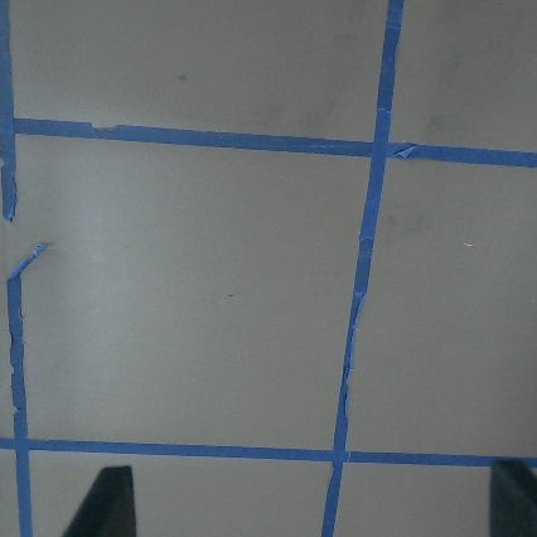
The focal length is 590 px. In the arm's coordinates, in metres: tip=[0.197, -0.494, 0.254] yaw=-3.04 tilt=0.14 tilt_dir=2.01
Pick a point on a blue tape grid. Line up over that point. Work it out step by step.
Blue tape grid: pixel (5, 125)
Where the gripper would land: (266, 263)
Gap right in the picture ≈ -0.166 m
Gap up in the picture ≈ 0.099 m
Picture right, in the arm's axes = (cos(yaw), sin(yaw)) = (cos(-3.04), sin(-3.04)) = (-0.995, -0.101)
Picture up, in the arm's axes = (-sin(yaw), cos(yaw)) = (0.101, -0.995)
Move = gap right · picture right + gap up · picture up = -0.166 · (-0.995, -0.101) + 0.099 · (0.101, -0.995) = (0.175, -0.082) m
New position = tip + move = (0.197, -0.494) + (0.175, -0.082) = (0.372, -0.576) m
Length of the move = √(0.175² + (-0.082)²) = 0.193 m
Already lined up (within 0.02 m)? 0.193 ≥ 0.02, so no
